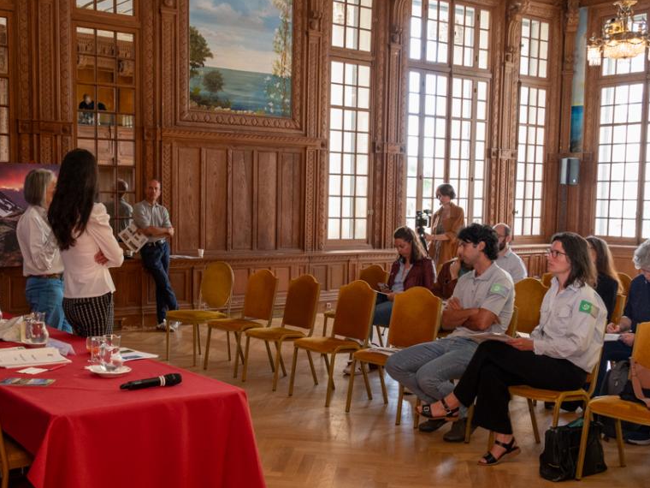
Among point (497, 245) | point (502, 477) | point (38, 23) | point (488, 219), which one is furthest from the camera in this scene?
point (488, 219)

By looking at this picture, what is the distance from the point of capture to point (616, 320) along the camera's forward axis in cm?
670

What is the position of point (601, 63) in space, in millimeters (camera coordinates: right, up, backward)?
(4682, 3048, -14425)

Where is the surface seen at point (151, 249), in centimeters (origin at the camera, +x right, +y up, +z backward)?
(-204, -7, -938)

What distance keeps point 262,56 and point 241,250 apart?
2618 millimetres

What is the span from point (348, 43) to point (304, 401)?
698cm

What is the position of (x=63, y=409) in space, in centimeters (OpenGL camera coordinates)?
(-101, -64, -304)

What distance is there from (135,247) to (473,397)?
4.91 meters

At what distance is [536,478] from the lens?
483cm

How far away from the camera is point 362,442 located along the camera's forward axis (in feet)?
17.8

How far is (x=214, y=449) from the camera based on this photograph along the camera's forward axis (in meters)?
3.34

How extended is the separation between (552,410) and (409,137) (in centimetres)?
699

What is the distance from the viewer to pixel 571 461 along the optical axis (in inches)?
190

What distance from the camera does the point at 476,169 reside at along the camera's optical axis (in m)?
13.7

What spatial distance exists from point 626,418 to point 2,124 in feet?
23.2

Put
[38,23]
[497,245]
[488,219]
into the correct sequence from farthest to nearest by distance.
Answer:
1. [488,219]
2. [38,23]
3. [497,245]

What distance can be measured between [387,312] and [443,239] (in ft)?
11.5

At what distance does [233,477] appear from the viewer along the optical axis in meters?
3.38

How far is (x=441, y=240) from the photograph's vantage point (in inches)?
432

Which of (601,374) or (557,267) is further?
(601,374)

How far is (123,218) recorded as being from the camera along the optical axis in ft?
32.0

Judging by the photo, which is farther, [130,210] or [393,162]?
[393,162]

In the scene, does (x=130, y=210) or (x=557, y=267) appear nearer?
(x=557, y=267)
